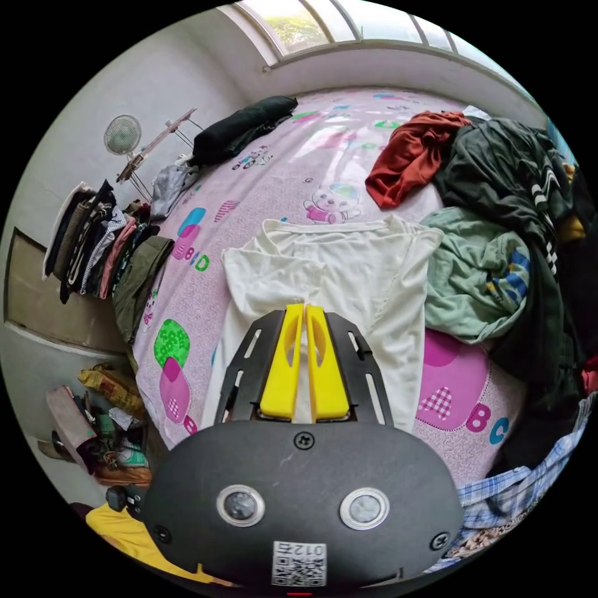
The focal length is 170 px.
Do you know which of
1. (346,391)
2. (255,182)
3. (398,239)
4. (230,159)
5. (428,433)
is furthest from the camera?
(230,159)

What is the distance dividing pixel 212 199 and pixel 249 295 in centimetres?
48.0

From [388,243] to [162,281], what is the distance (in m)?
0.621

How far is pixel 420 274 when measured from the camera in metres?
0.189

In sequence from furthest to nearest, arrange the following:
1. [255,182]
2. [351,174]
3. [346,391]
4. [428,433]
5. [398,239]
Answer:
[255,182] > [351,174] > [398,239] > [428,433] > [346,391]

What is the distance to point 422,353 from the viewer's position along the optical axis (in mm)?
183

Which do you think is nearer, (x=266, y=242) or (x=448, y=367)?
(x=448, y=367)

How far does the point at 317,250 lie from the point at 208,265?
0.846 ft

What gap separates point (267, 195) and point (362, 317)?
374mm

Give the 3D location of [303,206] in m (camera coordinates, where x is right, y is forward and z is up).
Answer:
(0.004, 0.333, 0.205)

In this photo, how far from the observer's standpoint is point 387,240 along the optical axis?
0.785 ft

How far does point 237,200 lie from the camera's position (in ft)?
1.424

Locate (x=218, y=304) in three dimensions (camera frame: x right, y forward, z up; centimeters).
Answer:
(-16.2, 32.3, 0.1)

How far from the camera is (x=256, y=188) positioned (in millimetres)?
420

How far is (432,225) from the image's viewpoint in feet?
0.702

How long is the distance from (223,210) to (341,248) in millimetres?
391

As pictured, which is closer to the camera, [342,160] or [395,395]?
[395,395]

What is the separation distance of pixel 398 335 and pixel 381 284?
73 mm

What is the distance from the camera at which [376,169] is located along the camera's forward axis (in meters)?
0.276

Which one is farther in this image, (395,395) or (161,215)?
(161,215)

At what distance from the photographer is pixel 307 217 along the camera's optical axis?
0.319 m

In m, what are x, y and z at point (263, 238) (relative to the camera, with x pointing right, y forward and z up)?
(-0.072, 0.313, 0.124)

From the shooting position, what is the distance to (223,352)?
28.7 centimetres
